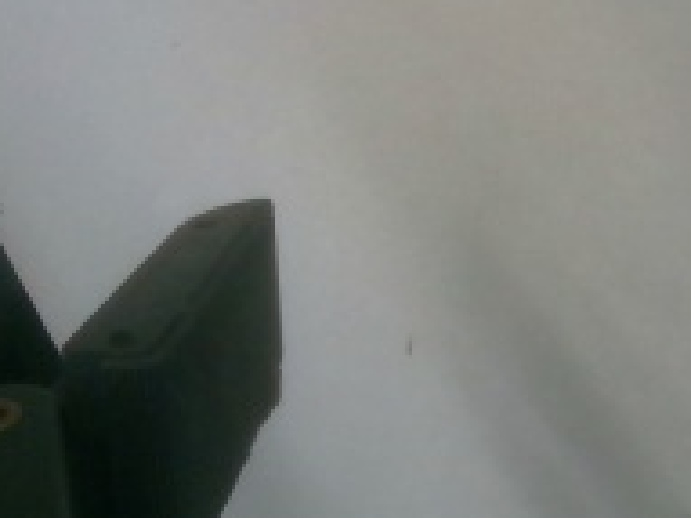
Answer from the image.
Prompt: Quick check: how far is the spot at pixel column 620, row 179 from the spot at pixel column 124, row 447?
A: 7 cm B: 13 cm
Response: B: 13 cm

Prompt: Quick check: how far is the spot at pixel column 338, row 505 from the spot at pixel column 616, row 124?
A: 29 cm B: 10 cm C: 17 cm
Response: B: 10 cm

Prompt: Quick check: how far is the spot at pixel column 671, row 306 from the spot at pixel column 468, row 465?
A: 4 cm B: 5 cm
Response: B: 5 cm

